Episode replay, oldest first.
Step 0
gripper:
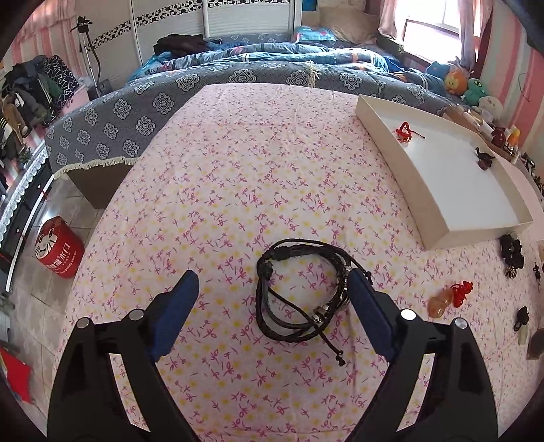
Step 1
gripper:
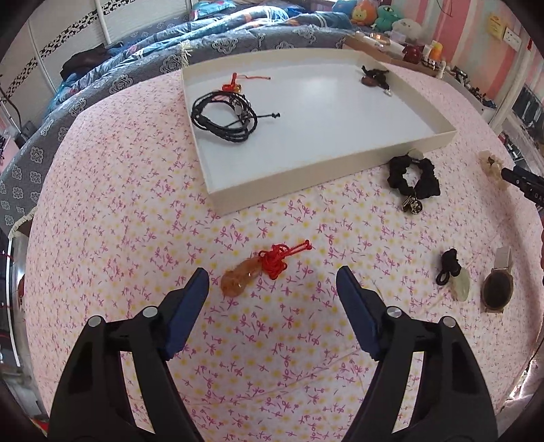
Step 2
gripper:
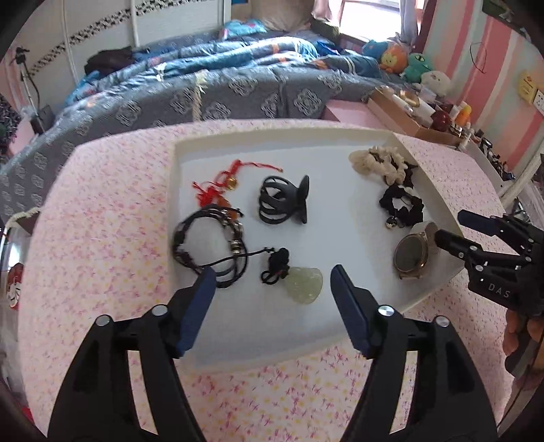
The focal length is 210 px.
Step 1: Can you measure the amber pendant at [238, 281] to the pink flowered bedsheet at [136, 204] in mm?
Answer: Approx. 118 millimeters
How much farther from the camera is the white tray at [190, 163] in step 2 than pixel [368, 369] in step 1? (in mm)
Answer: 139 millimeters
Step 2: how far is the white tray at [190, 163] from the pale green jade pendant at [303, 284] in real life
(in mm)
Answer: Approx. 196 millimeters
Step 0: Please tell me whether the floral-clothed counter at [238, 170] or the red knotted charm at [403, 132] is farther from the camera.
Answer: The red knotted charm
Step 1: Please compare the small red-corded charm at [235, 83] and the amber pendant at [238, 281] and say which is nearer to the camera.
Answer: The amber pendant
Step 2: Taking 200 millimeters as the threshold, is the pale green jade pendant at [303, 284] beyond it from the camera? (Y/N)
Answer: N
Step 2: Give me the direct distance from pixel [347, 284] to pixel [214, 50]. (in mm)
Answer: Approx. 1409 millimeters
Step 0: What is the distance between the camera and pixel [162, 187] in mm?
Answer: Approx. 183 millimeters
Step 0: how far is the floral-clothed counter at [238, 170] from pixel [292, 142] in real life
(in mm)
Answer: Approx. 73 millimeters
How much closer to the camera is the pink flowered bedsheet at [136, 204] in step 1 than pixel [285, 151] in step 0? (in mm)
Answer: 53 millimeters
